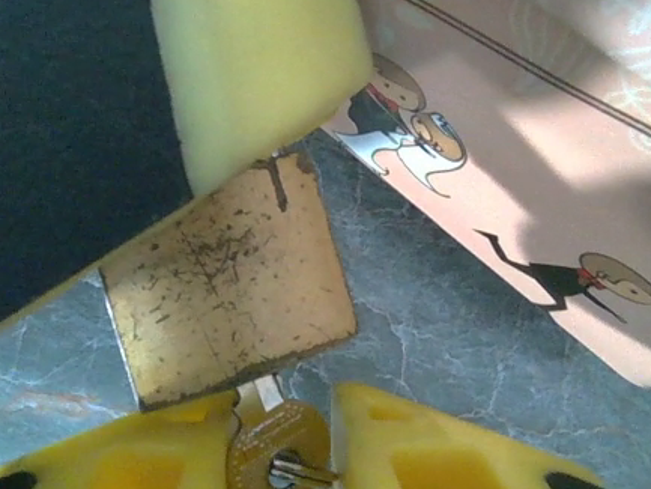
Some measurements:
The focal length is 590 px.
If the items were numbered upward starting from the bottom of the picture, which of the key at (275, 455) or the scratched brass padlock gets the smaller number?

the key

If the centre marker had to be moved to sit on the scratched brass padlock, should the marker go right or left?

left

